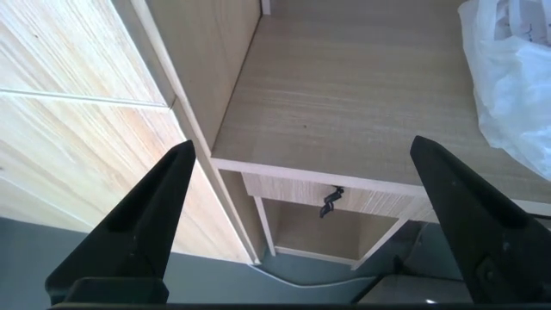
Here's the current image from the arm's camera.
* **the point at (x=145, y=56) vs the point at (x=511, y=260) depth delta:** 6.1in
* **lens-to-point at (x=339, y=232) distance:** 35.8in
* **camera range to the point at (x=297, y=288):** 36.8in
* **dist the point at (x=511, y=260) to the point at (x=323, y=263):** 37.9in
